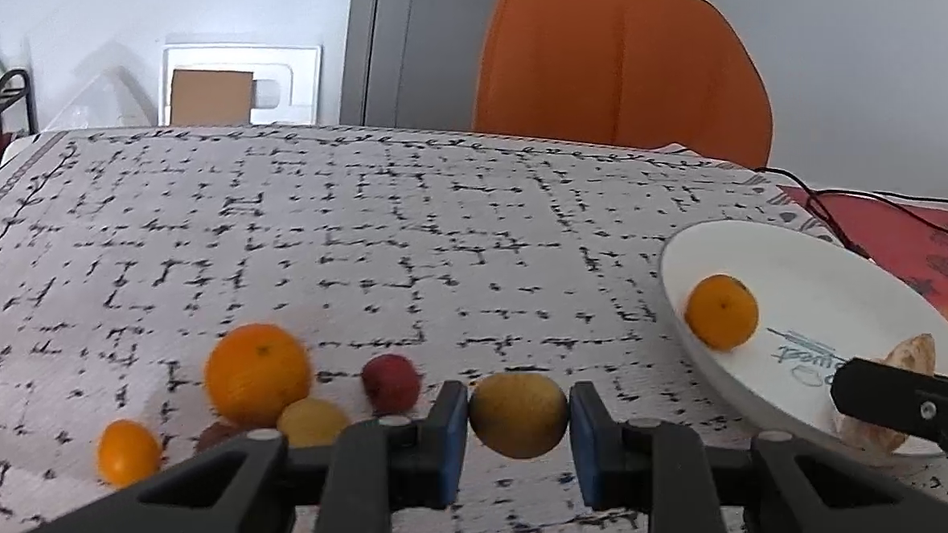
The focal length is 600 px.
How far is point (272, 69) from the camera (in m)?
1.51
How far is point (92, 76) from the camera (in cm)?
136.1
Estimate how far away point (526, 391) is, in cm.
13.5
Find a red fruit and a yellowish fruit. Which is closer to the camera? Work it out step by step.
Red fruit: at (391, 383), depth ≈ 22.5 cm
Yellowish fruit: at (311, 419), depth ≈ 19.6 cm
Depths: 19.6 < 22.5
Answer: yellowish fruit
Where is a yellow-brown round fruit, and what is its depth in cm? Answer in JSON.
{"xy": [518, 415], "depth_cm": 13.2}
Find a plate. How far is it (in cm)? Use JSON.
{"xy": [810, 272], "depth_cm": 36.5}
